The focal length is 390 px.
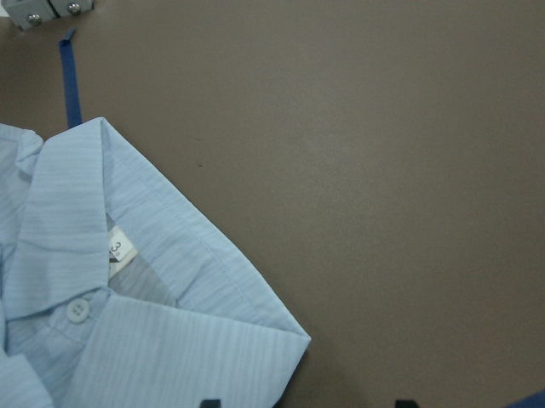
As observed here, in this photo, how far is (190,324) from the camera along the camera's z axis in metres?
0.201

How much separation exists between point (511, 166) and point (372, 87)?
0.103 m

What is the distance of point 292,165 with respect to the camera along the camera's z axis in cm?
24.9

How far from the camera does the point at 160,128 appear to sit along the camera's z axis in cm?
27.1

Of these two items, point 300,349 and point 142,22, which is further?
point 142,22

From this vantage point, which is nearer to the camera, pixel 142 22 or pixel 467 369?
pixel 467 369

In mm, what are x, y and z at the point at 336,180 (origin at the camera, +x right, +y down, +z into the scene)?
(39, -14, 241)

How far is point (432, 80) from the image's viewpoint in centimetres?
27.6

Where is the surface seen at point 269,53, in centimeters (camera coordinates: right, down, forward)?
(-0.3, -11.4, 30.0)

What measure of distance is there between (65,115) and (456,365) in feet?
0.955

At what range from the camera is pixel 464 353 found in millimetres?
187

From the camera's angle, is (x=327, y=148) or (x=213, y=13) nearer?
(x=327, y=148)

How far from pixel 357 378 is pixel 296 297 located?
0.158 feet

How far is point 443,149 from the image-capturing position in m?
0.247

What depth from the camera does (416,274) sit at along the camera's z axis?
8.20 inches

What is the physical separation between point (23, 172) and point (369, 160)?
225 millimetres

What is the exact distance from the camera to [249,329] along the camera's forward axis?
197 millimetres

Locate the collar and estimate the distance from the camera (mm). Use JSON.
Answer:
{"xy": [63, 213], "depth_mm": 241}
